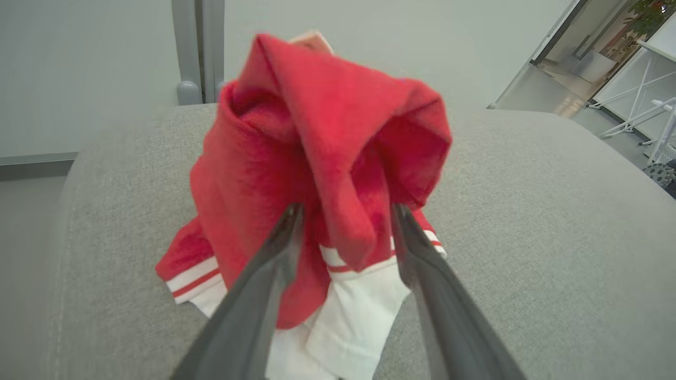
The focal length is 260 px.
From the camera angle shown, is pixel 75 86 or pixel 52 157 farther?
pixel 52 157

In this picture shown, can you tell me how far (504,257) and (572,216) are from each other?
5.75 inches

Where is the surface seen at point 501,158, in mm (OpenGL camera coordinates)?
(208, 64, -330)

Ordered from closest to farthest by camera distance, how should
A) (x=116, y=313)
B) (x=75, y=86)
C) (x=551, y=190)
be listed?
(x=116, y=313) → (x=551, y=190) → (x=75, y=86)

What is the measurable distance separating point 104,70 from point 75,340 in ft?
1.662

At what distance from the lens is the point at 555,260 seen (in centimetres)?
24.4

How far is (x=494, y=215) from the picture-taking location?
264mm

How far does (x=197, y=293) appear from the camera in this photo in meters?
0.154

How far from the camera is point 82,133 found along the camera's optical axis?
0.497 m

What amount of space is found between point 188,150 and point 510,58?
967mm

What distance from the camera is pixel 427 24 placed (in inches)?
23.87

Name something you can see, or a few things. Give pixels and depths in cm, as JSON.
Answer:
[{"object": "grey seat", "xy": [528, 210], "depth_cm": 28.2}]

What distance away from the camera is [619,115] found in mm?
2529

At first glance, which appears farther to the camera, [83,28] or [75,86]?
[75,86]

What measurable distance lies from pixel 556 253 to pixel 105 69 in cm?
71.2

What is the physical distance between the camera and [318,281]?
0.128 metres

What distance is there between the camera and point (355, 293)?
0.426 feet

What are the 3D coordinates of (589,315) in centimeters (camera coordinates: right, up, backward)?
(21.5, -9.2, -21.2)
